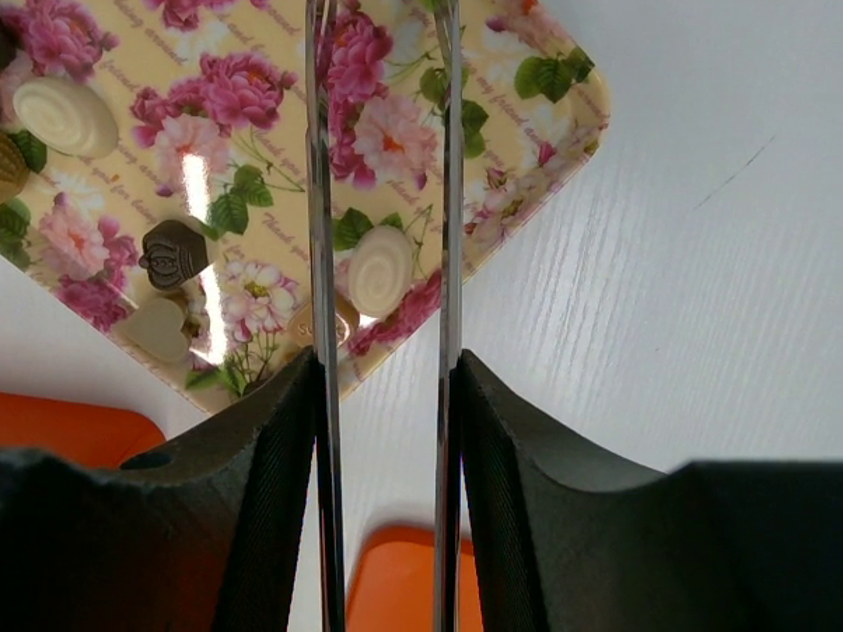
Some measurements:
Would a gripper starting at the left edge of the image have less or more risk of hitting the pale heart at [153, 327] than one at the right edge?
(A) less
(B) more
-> (B) more
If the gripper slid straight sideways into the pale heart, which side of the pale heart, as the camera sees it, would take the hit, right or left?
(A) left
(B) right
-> (B) right
